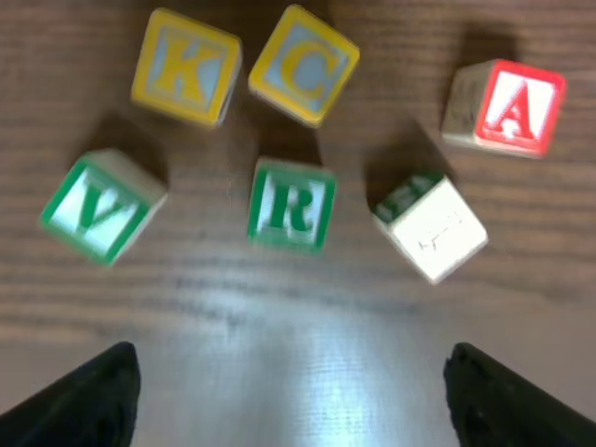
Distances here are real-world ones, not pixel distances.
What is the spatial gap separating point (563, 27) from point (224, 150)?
155mm

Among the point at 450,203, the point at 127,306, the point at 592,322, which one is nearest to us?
the point at 450,203

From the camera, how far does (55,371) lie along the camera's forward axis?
18.8cm

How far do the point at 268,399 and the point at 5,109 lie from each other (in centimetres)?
17.5

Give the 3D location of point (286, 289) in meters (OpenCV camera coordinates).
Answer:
(-0.006, 0.031, 0.190)

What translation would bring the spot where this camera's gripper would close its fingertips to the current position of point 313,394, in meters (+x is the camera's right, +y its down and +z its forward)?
(0.011, 0.053, 0.110)

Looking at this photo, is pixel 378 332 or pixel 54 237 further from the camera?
pixel 378 332

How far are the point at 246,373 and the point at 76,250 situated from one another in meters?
0.10

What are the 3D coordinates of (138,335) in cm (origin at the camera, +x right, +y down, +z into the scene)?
(-7.5, 5.3, 18.7)

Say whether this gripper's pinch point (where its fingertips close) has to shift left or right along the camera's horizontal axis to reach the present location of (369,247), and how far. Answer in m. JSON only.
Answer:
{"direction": "right", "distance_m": 0.036}

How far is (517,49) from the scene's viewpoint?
174 mm

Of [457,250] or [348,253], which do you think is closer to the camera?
[457,250]

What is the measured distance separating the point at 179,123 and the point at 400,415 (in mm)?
183

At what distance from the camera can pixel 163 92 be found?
135mm

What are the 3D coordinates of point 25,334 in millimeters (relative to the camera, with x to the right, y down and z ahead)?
(-126, 51, 182)

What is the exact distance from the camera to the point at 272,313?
7.55 inches

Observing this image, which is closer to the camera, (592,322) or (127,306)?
(127,306)

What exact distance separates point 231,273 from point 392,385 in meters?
0.10

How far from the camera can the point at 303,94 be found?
14.0 centimetres

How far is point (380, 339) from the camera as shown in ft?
0.66

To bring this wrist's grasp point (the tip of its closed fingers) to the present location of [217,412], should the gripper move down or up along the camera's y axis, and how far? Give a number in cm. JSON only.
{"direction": "down", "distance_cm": 6.2}

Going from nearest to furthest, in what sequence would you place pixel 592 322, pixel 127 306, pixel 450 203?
pixel 450 203
pixel 127 306
pixel 592 322

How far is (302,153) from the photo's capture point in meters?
0.17

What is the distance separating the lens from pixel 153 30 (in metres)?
0.13

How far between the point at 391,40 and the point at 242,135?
0.07 meters

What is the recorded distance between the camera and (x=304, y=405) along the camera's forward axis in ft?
0.68

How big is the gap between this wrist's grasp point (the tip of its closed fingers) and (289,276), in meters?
0.09
